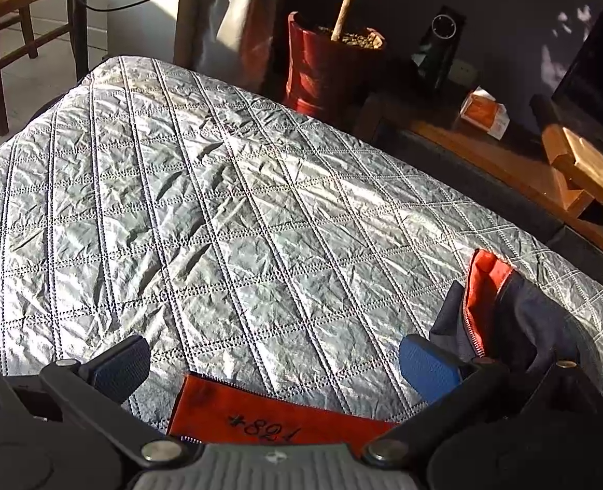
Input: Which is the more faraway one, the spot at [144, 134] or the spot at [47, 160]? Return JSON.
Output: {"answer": "spot at [144, 134]"}
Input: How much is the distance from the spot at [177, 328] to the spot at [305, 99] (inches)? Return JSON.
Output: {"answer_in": 31.5}
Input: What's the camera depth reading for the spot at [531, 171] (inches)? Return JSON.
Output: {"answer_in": 35.6}
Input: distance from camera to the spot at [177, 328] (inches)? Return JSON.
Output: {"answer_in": 11.2}
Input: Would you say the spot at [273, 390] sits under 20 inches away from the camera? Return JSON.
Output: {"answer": true}
